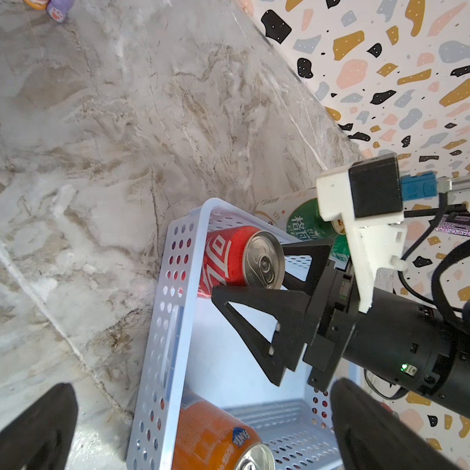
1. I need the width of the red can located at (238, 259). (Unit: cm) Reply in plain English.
Width-wise, the red can located at (238, 259) comes in at 4.7 centimeters.
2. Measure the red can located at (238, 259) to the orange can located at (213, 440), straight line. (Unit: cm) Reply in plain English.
A straight line from the red can located at (238, 259) to the orange can located at (213, 440) would be 13.6 centimeters long.
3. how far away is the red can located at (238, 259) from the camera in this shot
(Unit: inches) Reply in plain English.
From the lens, the red can located at (238, 259) is about 8.2 inches away.
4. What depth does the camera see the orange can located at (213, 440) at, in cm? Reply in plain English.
In camera coordinates, the orange can located at (213, 440) has a depth of 21.1 centimeters.
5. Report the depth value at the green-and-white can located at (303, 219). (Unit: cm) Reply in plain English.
Relative to the camera, the green-and-white can located at (303, 219) sits at a depth of 31.9 centimeters.
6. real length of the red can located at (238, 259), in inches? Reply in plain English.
The estimate for the length of the red can located at (238, 259) is 2.8 inches.
